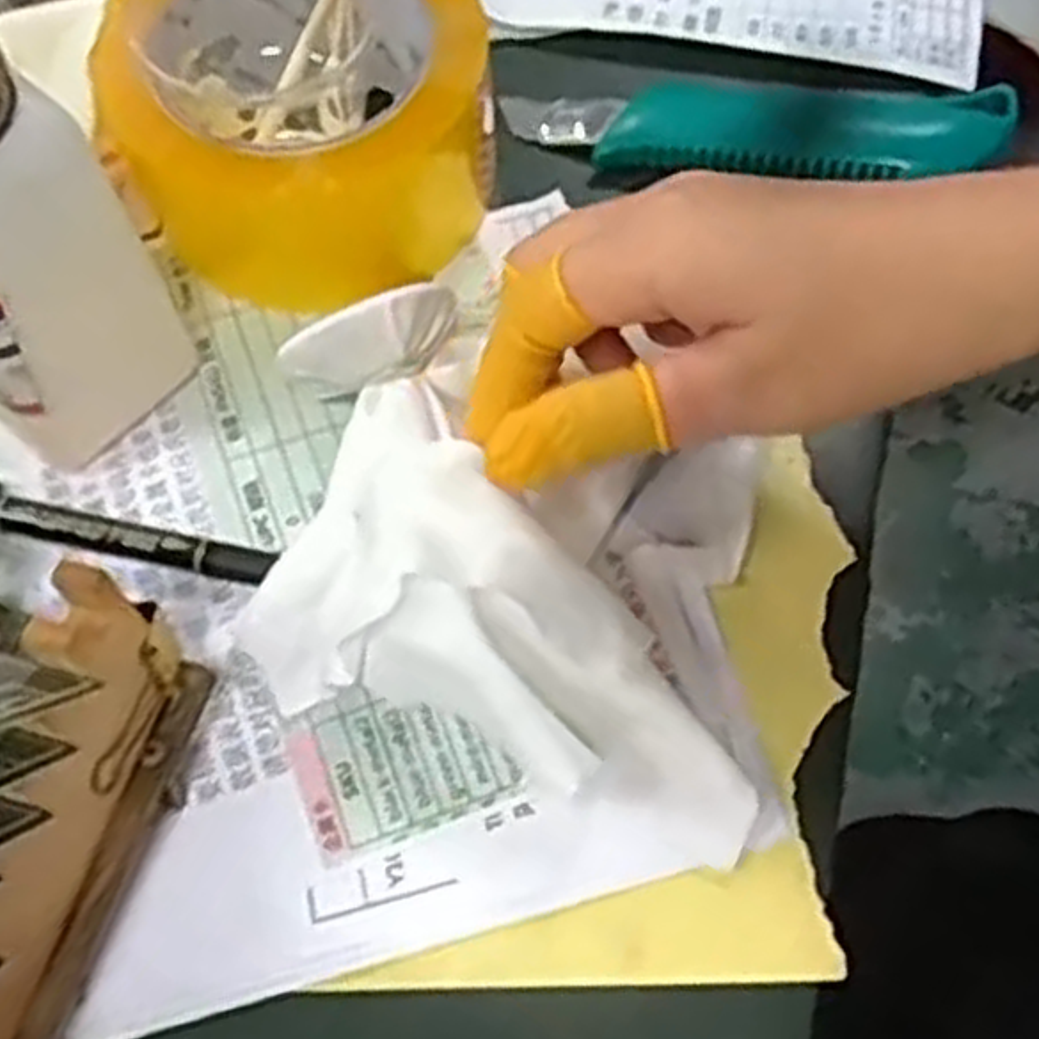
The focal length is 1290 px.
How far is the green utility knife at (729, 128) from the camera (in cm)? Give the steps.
Edges: (519, 138), (1021, 122)
True size across the line of sight ≈ 16.2 cm
Size in the image = √((1021 - 519)² + (138 - 122)²) = 502 px
Depth = focal length · true size / size in the image = 1290 · 16.2 / 502 = 41.6 cm
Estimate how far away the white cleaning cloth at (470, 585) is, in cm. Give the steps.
Edges: (238, 618), (765, 799)
True size across the line of sight ≈ 14.3 cm
Size in the image = √((765 - 238)² + (799 - 618)²) = 557 px
Depth = focal length · true size / size in the image = 1290 · 14.3 / 557 = 33.1 cm
